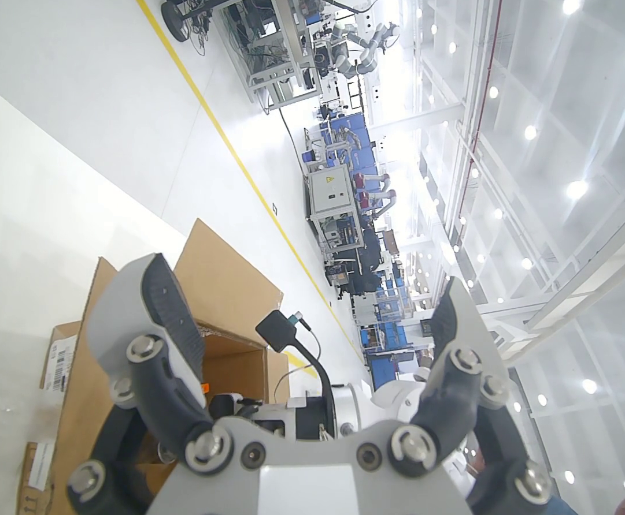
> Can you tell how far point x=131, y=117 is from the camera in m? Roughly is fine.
Around 1.4 m
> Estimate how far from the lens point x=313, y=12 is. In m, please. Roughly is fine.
Around 3.3 m
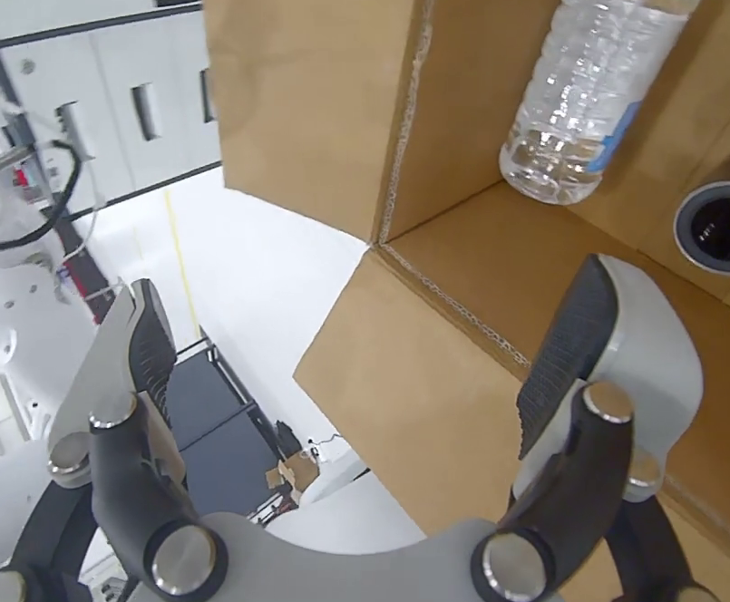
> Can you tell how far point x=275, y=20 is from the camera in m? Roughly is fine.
Around 0.2 m
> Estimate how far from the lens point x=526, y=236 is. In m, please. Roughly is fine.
Around 0.3 m
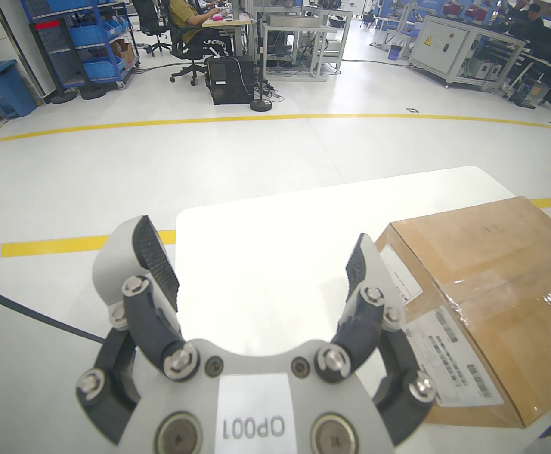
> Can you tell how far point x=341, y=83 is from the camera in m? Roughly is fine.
Around 3.0 m
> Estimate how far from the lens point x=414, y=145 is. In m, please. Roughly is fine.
Around 1.9 m
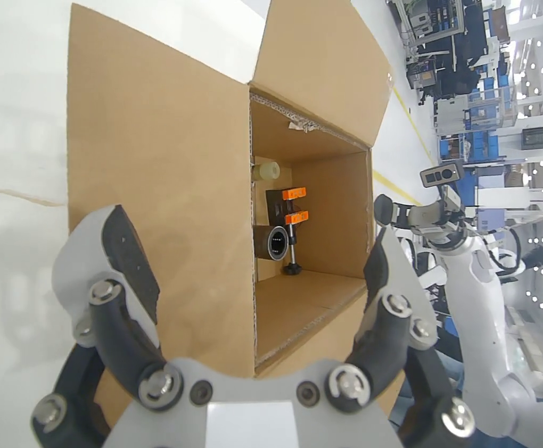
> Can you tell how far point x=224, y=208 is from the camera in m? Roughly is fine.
Around 0.2 m
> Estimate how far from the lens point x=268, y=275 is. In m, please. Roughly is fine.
Around 0.5 m
